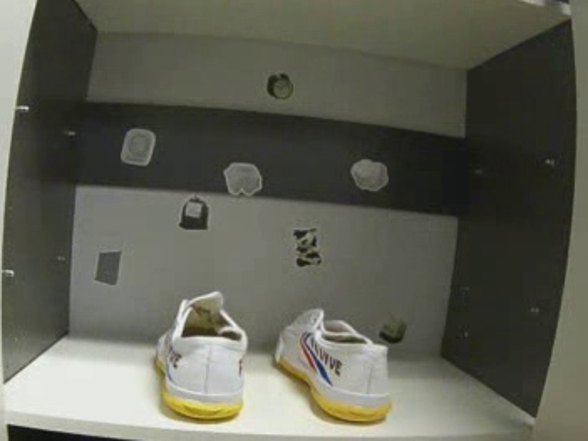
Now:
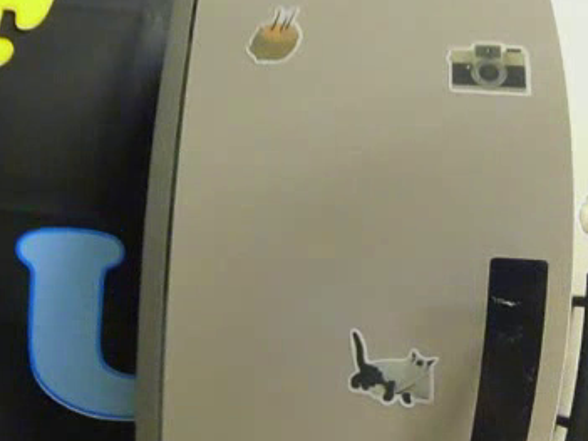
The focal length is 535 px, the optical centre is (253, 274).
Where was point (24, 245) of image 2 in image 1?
out of view
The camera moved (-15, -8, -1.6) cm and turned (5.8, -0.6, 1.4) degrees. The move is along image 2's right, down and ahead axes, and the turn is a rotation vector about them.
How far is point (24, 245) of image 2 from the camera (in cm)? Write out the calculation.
Same point in image 1: out of view, so can't triangulate
Depth by eye ~ 72.9 cm
